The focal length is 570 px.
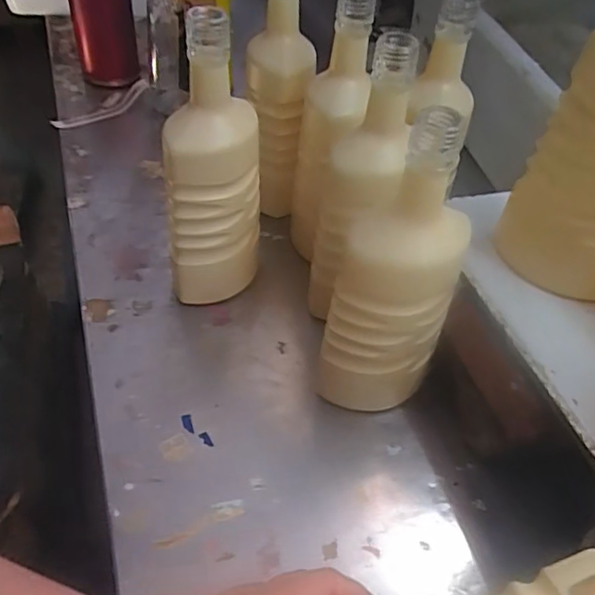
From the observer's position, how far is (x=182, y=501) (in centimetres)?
42.0

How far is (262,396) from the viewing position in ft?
1.615

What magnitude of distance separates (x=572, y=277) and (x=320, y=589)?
11.08 inches

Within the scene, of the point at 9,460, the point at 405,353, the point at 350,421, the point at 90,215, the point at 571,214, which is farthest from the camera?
the point at 9,460

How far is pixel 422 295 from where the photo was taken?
38.8cm

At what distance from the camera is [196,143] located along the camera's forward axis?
43.6 centimetres

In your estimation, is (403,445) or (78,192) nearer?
(403,445)

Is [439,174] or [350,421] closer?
[439,174]

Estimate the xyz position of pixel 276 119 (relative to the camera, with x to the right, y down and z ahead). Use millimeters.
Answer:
(-21, -177, 569)

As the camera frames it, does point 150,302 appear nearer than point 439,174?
No

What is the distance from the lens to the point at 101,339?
51.3 centimetres

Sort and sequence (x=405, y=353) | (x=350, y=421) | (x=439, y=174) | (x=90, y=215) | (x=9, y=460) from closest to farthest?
(x=439, y=174), (x=405, y=353), (x=350, y=421), (x=90, y=215), (x=9, y=460)

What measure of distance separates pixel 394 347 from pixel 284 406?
0.119m

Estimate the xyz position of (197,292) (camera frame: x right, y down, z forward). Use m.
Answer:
(-0.093, -0.004, 0.532)

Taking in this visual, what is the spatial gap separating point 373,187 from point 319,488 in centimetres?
23.4

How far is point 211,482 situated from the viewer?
43.1 centimetres

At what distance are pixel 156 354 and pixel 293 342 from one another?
125 mm

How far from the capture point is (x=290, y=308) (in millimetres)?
568

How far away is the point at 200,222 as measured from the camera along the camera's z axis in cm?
48.4

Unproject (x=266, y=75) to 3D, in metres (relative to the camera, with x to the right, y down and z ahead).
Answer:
(-0.030, -0.215, 0.557)

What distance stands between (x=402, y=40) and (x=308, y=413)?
0.298 meters

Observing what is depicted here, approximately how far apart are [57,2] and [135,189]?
0.314 m

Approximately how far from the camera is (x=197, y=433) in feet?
1.517
